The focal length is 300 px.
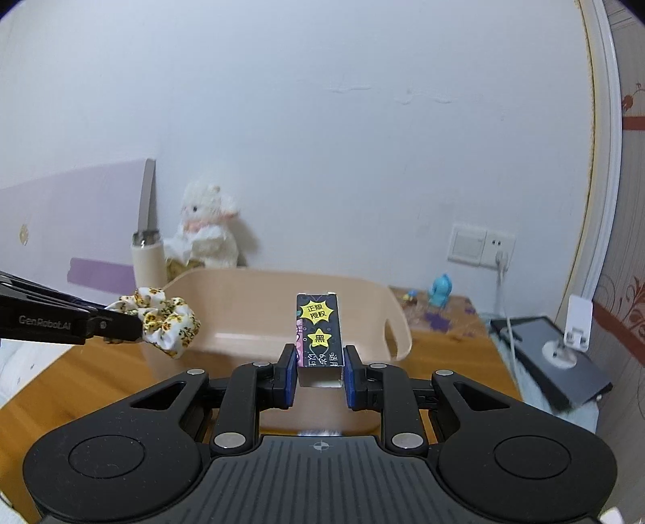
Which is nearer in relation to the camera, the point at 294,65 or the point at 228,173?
the point at 294,65

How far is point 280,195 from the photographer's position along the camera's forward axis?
690mm

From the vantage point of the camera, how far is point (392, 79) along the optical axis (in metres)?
0.546

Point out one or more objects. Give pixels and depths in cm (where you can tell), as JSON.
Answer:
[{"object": "scrunchie", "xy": [161, 319]}, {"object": "small black carton", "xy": [320, 331], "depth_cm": 14.3}, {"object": "wall socket", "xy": [481, 243], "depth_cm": 65.4}, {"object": "bin", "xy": [258, 315], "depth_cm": 46.3}]

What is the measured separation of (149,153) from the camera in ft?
2.252

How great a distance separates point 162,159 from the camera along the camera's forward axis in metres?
0.689

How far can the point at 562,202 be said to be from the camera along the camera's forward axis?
0.574 metres

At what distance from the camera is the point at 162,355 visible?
262 millimetres

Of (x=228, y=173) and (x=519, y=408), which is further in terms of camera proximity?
(x=228, y=173)

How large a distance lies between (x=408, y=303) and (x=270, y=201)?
401 mm

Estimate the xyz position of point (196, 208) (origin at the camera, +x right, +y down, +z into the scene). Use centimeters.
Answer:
(-28.3, -16.6, 61.8)

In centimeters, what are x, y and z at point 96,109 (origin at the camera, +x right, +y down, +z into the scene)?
(-73.0, -55.9, 64.2)

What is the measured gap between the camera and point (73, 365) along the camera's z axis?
34.0 cm

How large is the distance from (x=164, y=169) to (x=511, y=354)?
3.213ft

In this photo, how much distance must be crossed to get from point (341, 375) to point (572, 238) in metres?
0.834

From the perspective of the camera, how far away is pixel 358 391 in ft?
0.308

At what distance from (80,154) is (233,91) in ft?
2.034
